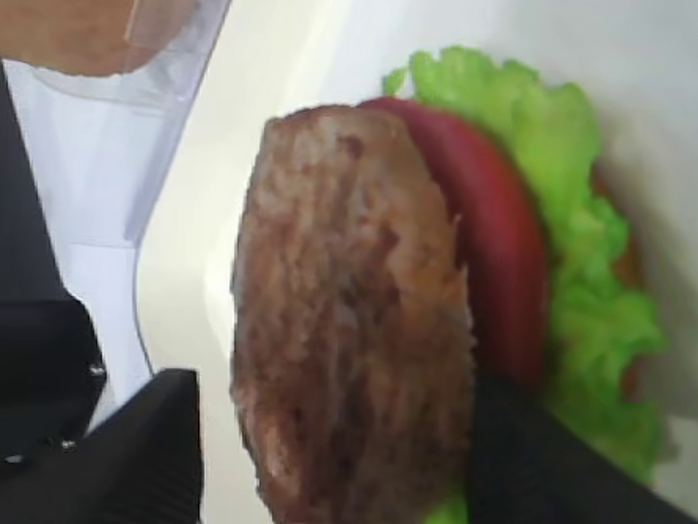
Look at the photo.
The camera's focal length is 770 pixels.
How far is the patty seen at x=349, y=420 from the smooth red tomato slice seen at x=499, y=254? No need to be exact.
38 millimeters
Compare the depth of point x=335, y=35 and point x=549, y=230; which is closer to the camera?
Point x=549, y=230
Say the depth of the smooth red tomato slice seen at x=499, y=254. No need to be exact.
131 millimeters
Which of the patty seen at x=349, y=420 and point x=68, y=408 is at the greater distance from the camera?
Point x=68, y=408
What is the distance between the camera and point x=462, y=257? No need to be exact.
137 millimeters
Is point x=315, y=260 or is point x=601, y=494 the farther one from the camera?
Point x=315, y=260
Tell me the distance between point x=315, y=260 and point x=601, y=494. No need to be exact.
69 millimeters
